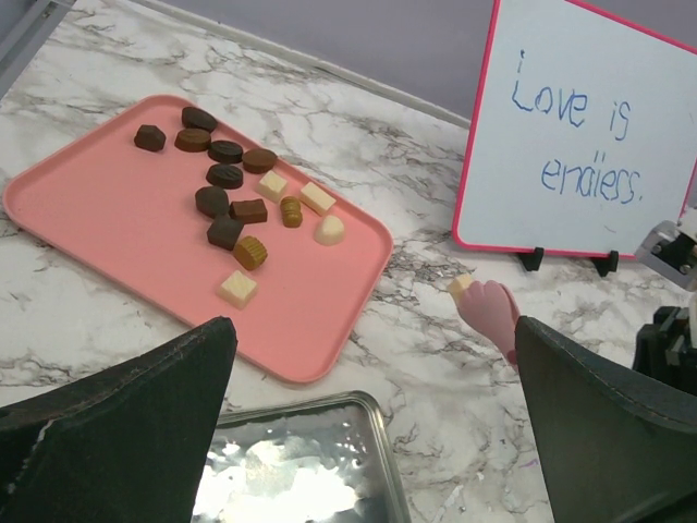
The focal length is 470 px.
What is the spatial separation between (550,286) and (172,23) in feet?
1.954

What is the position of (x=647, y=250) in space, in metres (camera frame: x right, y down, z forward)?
(0.183, -0.007, 0.270)

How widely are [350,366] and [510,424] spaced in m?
0.178

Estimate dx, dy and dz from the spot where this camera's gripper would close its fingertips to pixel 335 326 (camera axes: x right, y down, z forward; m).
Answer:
(-0.019, 0.041, 0.306)

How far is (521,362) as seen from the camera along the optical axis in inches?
5.40

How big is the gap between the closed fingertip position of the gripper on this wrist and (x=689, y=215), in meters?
0.224

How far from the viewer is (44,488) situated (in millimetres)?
72

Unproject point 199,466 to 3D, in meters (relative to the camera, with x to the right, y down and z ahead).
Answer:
(-0.038, 0.053, 0.126)

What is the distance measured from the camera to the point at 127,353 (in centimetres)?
38.0

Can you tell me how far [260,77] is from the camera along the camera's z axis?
62.7cm

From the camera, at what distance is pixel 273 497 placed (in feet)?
1.159

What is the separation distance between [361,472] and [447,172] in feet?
1.398

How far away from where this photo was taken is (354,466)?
385 millimetres

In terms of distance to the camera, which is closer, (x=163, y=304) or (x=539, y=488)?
(x=163, y=304)

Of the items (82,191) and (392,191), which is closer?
(82,191)

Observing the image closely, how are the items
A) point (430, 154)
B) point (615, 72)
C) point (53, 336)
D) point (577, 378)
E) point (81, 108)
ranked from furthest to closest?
point (430, 154), point (615, 72), point (81, 108), point (53, 336), point (577, 378)

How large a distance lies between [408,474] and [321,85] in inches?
20.22

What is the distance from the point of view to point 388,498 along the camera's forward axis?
380 millimetres

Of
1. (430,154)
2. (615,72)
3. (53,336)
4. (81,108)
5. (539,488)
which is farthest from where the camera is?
(430,154)

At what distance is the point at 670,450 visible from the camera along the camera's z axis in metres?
0.062

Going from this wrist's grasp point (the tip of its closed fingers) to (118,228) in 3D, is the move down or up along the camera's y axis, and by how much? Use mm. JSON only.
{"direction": "up", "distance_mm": 50}

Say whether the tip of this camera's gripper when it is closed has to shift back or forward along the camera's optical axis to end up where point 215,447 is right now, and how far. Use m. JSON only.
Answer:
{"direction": "forward", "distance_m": 0.212}

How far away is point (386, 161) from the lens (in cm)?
62.4

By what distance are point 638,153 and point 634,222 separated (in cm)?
10.1

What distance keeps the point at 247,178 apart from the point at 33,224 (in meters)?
0.194

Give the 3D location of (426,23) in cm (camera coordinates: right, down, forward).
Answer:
(11.0, -33.4, 65.4)

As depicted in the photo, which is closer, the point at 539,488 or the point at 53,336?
the point at 53,336
